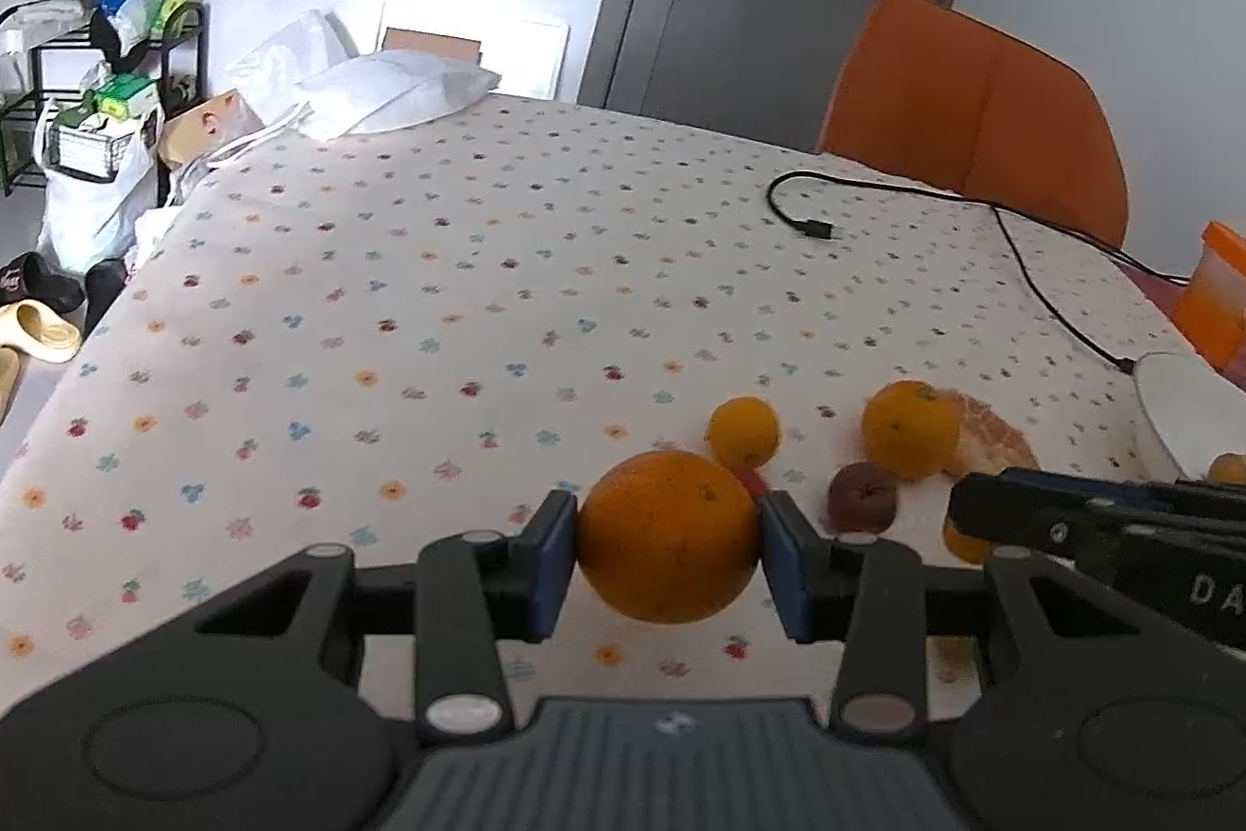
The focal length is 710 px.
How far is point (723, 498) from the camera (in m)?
0.14
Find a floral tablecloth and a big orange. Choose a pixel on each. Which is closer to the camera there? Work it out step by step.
Floral tablecloth: at (416, 313), depth ≈ 26.4 cm
Big orange: at (668, 534), depth ≈ 12.8 cm
Depths: 12.8 < 26.4
Closer: big orange
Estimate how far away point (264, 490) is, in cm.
18.0
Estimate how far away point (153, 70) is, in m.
1.25
